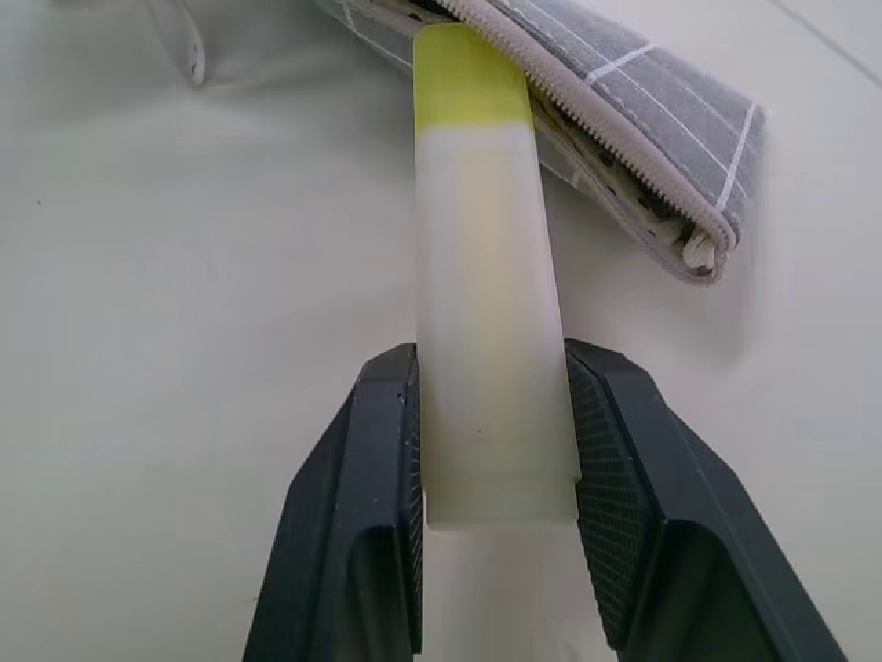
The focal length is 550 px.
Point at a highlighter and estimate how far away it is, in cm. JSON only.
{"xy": [481, 345], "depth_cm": 8.8}
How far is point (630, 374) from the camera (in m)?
0.075
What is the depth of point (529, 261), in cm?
9.5
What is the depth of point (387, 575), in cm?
6.1
